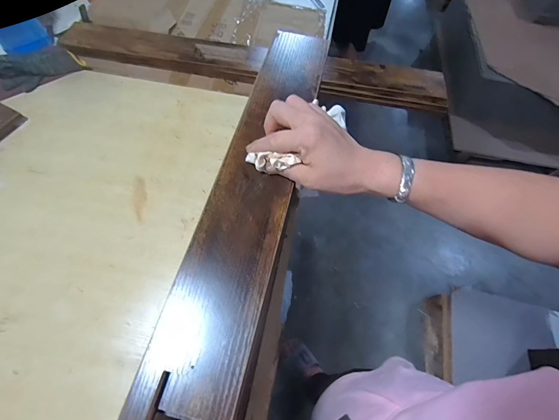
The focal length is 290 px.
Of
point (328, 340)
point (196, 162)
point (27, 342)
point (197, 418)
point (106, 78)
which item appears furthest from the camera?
point (328, 340)

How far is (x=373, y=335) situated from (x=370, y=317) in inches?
2.84

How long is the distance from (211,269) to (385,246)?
1.193 meters

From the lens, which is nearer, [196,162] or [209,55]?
[196,162]

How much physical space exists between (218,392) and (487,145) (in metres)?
1.765

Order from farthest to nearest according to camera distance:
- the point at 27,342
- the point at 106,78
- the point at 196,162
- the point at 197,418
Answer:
1. the point at 106,78
2. the point at 196,162
3. the point at 27,342
4. the point at 197,418

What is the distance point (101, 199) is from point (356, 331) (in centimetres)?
110.3

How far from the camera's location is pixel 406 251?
1.324m

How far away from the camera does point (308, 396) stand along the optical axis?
107.0 centimetres

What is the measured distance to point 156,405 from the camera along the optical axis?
0.243 m

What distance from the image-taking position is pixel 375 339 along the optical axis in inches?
48.69

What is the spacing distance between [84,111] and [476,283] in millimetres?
1506

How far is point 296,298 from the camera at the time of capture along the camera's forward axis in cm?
126.7

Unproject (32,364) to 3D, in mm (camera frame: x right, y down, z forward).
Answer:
(-350, 218, 417)

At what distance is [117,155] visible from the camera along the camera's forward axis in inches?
22.53

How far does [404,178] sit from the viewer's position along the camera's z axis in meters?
0.293

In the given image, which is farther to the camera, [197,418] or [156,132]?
[156,132]

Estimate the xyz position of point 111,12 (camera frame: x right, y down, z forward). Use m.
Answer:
(-0.451, -0.531, 0.792)

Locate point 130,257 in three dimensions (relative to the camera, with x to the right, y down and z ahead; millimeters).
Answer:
(-247, 79, 489)

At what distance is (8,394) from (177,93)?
1.888 feet

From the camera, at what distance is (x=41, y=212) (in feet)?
1.662

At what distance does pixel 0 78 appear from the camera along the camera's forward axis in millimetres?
652

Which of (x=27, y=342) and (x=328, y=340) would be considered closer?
(x=27, y=342)
